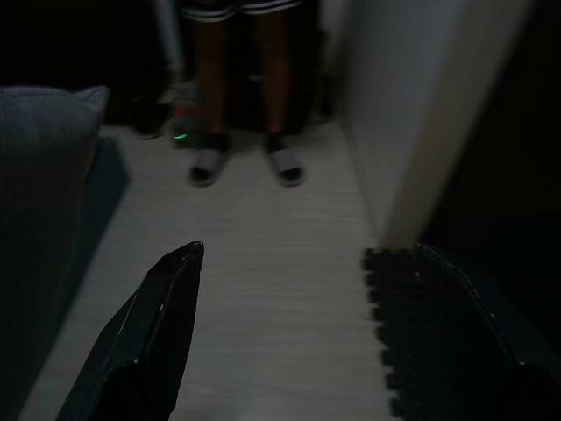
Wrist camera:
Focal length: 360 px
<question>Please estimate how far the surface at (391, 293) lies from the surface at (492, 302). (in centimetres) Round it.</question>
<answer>Best guess: 88 centimetres.</answer>
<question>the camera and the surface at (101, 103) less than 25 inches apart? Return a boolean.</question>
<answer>true</answer>
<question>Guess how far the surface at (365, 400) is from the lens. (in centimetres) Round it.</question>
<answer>78 centimetres, roughly.</answer>
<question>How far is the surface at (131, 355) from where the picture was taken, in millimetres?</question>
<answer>Approximately 67 millimetres.</answer>
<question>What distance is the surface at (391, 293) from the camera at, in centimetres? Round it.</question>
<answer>90 centimetres from the camera.</answer>
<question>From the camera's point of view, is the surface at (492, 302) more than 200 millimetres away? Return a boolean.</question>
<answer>false</answer>
